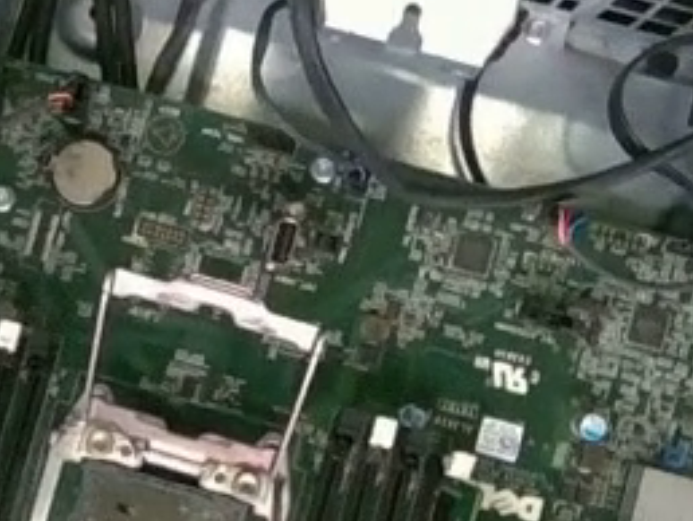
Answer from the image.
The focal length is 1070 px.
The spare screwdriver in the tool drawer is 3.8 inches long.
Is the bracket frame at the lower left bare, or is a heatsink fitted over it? It's bare, with no heatsink fitted over it.
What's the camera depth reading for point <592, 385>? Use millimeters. About 339 mm.
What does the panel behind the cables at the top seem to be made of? It looks like bare sheet metal.
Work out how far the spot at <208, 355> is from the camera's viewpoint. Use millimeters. About 327 mm.
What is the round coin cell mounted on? The coin cell is mounted on the green circuit board.
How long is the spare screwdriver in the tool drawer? The spare screwdriver is 3.8 inches long.
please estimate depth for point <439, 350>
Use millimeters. About 335 mm.
